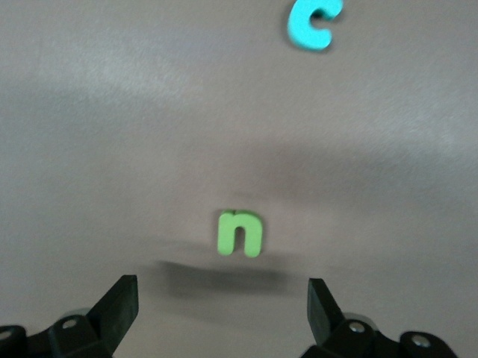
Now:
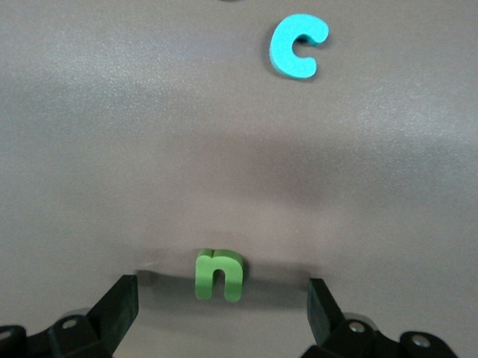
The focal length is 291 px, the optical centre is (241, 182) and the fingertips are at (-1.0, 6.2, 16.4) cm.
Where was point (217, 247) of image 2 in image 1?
[238, 207]
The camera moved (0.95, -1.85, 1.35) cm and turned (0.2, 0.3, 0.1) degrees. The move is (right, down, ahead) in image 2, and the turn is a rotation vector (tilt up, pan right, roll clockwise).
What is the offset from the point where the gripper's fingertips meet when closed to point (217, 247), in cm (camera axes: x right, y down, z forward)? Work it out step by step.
In image 1: (238, 207)
Lens distortion: small
Without the rotation = (238, 207) rotated by (-0.2, -0.3, -0.1) degrees = (237, 208)
Parallax in y = 208 - 247 = -39 px
Pixels from centre = 208 - 182 = 26 px
Depth = (focal length × move down - pixels from centre × move ahead) / parallax = (291 × (-1.85) - 26 × 1.35) / (-39) = (-538.35 - 35.1) / (-39) = -573.45 / (-39) = 14.7 cm
Right of the camera = (x - centre x) × depth / focal length = (217 - 241) × 14.7 / 291 = -1.2 cm
Down from the camera = (y - centre y) × depth / focal length = (247 - 182) × 14.7 / 291 = 3.3 cm
From the fingertips = (right, down, depth) - fingertips = (-1.2, 3.3, 14.7) - (-1.0, 6.2, 16.4) = (-0.2, -2.9, -1.7) cm
If I closed now, would that point be between the fingertips? no
